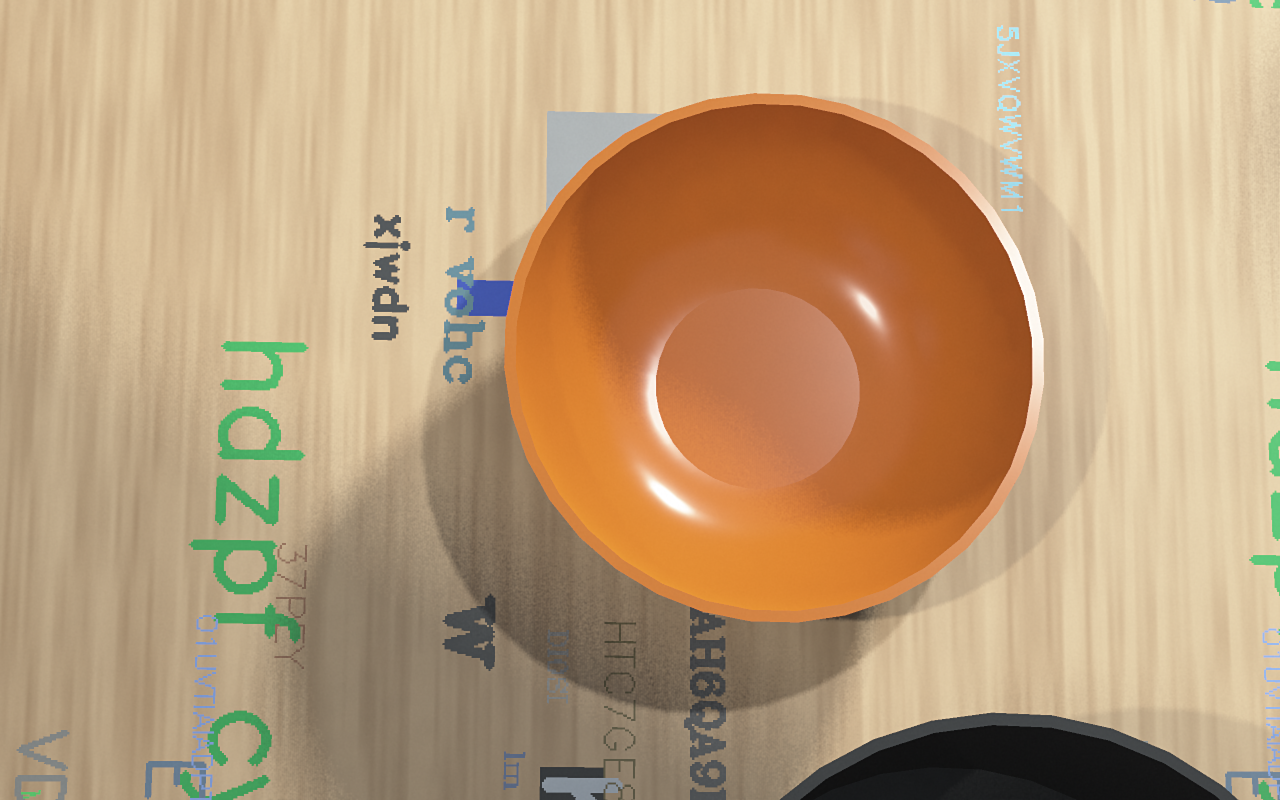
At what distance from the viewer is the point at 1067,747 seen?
28.08 inches

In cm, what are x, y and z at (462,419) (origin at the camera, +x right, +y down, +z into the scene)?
(-4.9, 0.5, 79.3)

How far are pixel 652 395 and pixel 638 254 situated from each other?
0.039 meters

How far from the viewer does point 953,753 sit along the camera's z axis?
74.6 cm

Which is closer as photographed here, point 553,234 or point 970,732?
point 970,732

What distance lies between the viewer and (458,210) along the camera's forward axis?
80.5cm

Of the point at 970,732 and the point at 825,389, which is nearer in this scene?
the point at 970,732

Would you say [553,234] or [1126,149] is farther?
[1126,149]

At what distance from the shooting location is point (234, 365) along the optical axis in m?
0.792

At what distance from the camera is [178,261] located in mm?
797

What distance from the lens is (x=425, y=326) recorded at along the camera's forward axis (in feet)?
2.617

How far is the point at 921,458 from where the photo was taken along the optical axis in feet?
2.579

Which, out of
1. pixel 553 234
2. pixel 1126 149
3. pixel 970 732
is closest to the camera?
pixel 970 732

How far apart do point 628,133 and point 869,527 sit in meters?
0.125

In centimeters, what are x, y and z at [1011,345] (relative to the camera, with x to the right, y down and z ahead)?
(10.0, -1.5, 77.0)

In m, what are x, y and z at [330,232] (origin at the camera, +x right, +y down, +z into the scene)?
(-0.086, -0.047, 0.802)

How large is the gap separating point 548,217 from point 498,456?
0.074 m

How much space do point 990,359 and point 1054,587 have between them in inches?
2.68

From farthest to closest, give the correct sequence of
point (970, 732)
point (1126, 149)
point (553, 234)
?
point (1126, 149) → point (553, 234) → point (970, 732)

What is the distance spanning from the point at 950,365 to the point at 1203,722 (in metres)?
0.120

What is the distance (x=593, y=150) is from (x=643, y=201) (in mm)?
34

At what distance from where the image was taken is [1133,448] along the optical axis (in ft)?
2.639

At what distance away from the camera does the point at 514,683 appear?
2.555 feet
